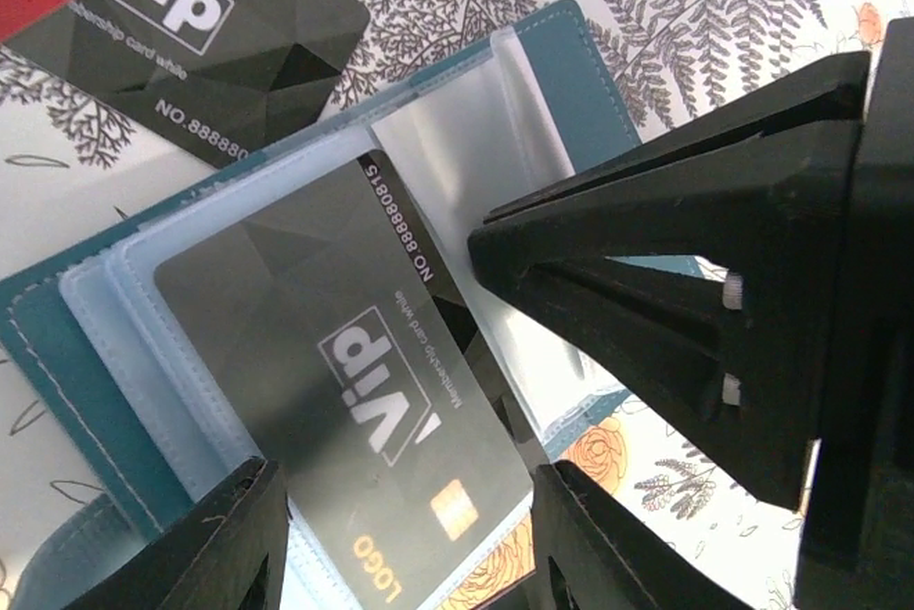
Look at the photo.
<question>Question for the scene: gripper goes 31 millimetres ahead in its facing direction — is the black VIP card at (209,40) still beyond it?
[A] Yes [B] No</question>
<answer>A</answer>
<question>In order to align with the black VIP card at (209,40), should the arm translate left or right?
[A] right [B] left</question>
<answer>B</answer>
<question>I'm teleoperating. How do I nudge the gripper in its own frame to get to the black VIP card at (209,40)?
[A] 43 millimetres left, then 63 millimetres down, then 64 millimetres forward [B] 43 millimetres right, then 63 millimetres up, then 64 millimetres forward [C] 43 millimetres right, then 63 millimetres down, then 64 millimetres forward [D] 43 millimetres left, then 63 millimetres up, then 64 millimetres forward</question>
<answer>D</answer>
